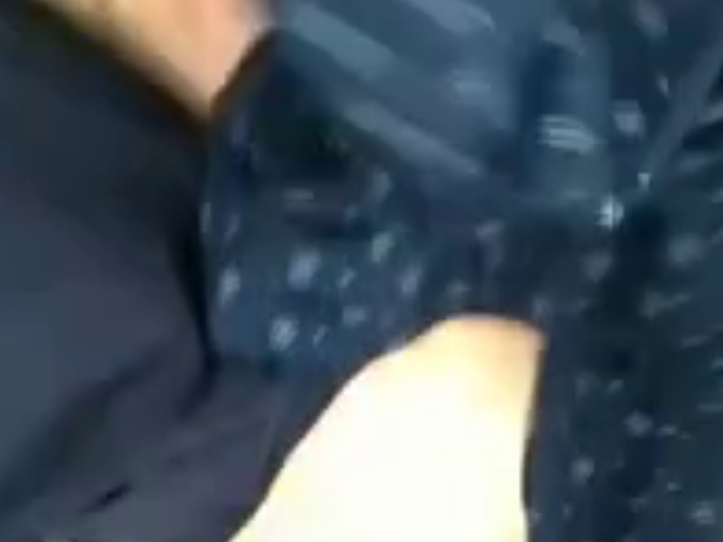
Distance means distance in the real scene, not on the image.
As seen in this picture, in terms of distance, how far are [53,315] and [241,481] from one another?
0.052 metres

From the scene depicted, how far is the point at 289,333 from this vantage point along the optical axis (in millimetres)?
246

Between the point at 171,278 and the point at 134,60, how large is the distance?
49 millimetres

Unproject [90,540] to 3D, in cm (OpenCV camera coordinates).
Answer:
(-5.9, 5.9, 25.9)

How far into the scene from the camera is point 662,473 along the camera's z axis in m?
0.242

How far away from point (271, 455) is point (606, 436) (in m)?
0.071

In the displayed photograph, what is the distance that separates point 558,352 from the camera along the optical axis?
0.251 metres

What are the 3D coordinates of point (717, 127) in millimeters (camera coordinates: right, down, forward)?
(69, -27, 234)

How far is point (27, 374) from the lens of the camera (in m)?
0.252

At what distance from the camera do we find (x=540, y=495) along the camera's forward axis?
255 mm

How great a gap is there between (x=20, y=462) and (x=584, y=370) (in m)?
0.121

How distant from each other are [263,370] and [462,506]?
5.5 cm

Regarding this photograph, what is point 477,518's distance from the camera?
0.263 metres

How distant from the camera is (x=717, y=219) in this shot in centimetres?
23.9

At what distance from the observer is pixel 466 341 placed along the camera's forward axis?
10.25 inches

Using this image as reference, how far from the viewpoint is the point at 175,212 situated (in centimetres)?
24.8

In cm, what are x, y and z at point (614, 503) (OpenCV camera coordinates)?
(5.4, 4.9, 24.7)
